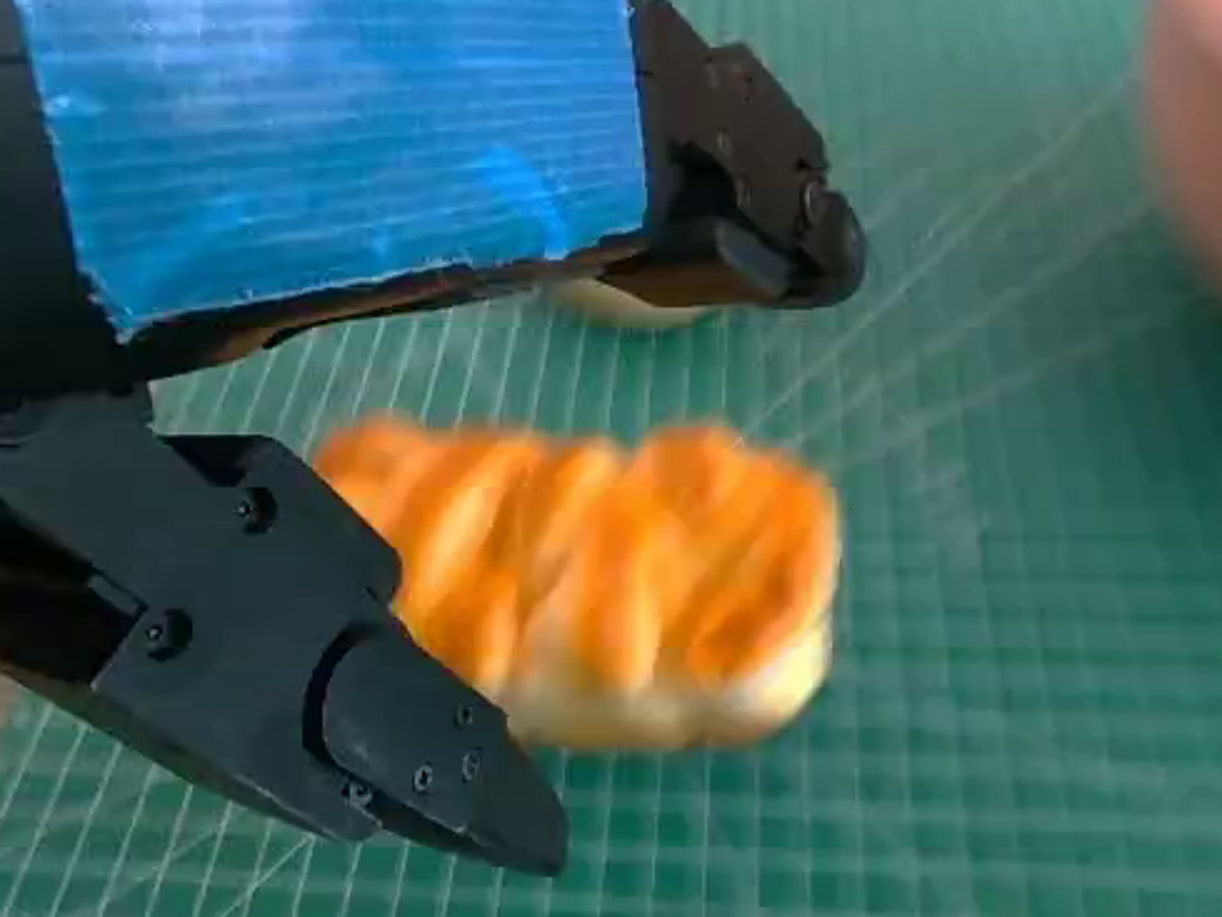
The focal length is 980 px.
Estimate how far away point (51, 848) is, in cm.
19.1
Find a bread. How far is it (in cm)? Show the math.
Position in the image: (633, 595)
Edges: (573, 745), (578, 441)
Size in the image = sqrt((578 - 573)**2 + (745 - 441)**2) = 304 px
True size ~ 5.7 cm
Distance from the camera = focal length * true size / size in the image = 980 * 5.7 / 304 = 18.4 cm
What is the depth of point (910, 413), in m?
0.236
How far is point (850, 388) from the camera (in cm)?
24.2
